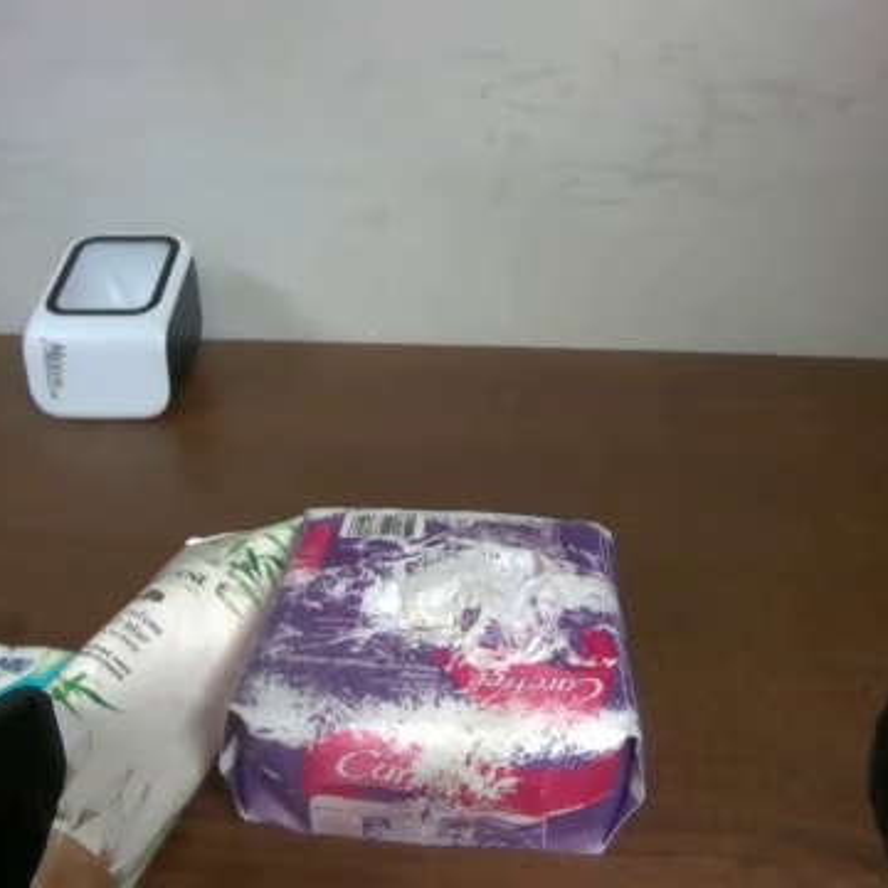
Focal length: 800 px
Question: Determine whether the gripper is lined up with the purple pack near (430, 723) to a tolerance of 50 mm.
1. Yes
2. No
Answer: 2.

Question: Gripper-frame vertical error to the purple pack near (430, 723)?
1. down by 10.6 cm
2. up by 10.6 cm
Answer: 1.

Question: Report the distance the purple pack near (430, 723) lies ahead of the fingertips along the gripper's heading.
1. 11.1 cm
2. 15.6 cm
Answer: 1.

